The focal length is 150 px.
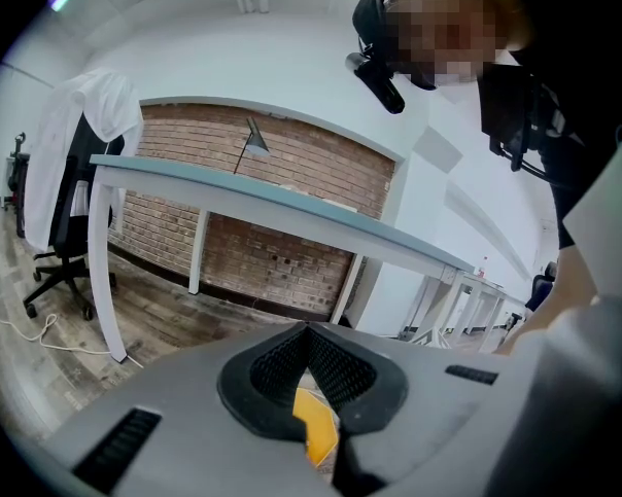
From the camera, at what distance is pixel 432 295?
50.30 inches

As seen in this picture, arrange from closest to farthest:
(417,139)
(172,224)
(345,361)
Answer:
1. (345,361)
2. (417,139)
3. (172,224)

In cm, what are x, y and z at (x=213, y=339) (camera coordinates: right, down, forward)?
(-51.3, 48.5, 67.6)

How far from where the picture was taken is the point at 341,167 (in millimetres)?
1014

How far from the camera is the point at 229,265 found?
1.014m

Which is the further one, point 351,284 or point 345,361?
point 351,284

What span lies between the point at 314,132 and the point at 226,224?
897 millimetres

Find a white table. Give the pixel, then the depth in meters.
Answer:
(287, 209), 0.263 meters

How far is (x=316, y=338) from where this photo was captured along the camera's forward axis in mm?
95

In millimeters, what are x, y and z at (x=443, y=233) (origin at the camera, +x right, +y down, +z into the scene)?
(1259, -143, 1224)

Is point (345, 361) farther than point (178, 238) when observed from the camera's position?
No

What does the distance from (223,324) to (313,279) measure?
663 mm

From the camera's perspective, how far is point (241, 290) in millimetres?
1053

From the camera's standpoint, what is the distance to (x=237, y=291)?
1.052 metres

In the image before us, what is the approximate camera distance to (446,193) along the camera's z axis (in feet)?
3.808

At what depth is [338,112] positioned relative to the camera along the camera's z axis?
81.9cm

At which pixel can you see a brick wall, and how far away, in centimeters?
(279,263), 105.9 centimeters

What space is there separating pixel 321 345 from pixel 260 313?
1114mm

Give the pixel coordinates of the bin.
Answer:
[314,428]

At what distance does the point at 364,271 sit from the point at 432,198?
0.745 metres
